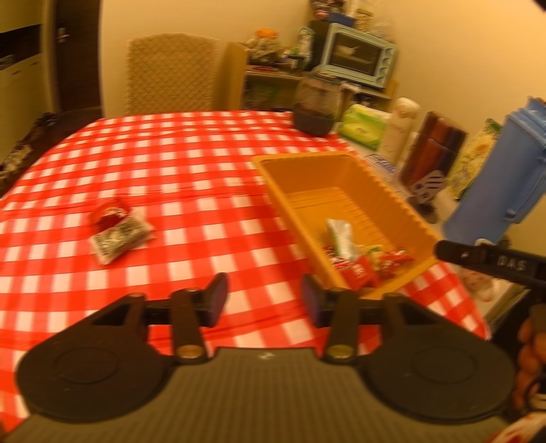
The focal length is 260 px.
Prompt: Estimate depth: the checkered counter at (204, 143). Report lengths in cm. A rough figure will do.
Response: 51

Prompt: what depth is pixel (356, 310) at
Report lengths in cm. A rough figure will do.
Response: 8

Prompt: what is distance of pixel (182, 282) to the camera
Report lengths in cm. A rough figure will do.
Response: 28

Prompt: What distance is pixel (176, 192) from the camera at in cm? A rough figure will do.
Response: 39

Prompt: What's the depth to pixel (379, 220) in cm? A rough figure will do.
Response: 41

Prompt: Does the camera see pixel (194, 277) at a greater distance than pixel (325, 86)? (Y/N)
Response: N

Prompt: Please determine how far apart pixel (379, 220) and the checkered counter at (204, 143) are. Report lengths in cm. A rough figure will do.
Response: 38

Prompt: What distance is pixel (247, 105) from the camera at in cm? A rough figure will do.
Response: 125

